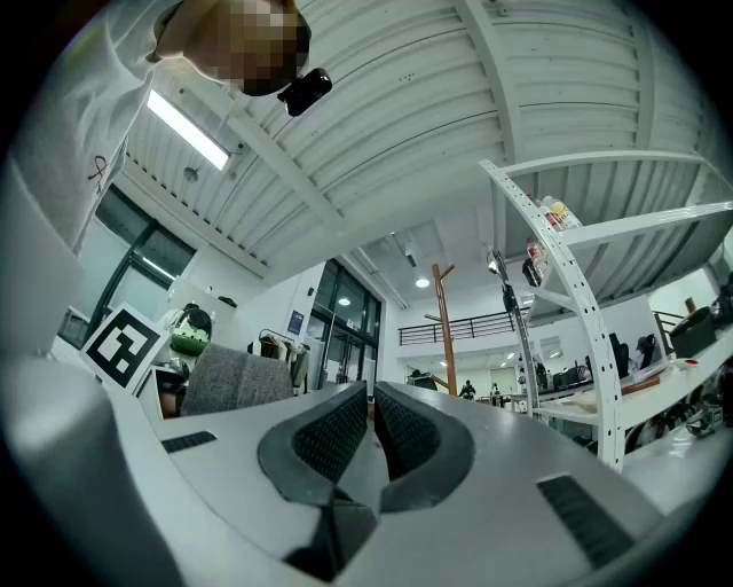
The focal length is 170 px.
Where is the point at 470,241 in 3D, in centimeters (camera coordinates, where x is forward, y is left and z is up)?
(439.0, -287.2, 148.4)

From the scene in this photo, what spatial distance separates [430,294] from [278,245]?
5.736m

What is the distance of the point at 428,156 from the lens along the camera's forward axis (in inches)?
49.92

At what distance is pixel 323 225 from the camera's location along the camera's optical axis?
205.1 cm

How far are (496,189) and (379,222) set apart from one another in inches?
46.95

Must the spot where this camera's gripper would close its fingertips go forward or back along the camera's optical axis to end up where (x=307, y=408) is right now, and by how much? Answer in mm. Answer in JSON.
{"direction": "back", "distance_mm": 39}

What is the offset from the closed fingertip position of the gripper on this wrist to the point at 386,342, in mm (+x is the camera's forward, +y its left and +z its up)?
(5918, -634, -1688)

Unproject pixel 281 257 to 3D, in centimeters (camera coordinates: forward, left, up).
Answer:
(264.5, 145.2, 59.9)

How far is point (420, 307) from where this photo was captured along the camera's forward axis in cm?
678.2

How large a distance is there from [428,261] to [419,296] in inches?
77.62

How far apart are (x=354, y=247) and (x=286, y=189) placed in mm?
1025

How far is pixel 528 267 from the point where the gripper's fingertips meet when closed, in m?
0.906

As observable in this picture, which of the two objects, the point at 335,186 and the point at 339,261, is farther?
the point at 339,261

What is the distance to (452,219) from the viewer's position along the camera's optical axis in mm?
3912

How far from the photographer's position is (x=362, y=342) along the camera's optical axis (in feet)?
17.787

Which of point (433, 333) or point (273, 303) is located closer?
point (273, 303)

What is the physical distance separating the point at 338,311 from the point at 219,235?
10.911ft

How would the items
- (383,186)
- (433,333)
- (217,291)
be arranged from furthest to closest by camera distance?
(433,333) → (217,291) → (383,186)

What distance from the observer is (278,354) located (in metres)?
2.514

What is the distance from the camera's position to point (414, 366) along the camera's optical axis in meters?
6.254

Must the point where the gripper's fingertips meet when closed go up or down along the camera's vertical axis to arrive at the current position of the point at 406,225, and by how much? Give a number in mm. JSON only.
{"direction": "up", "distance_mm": 747}

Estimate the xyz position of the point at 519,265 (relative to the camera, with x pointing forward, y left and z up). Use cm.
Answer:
(441.3, -475.5, 89.2)

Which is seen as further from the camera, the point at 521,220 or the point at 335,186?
the point at 335,186

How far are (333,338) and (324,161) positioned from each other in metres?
3.981

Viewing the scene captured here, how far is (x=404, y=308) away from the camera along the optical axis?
23.650ft

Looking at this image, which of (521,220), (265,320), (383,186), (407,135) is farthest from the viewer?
(265,320)

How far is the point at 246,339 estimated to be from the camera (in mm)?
2415
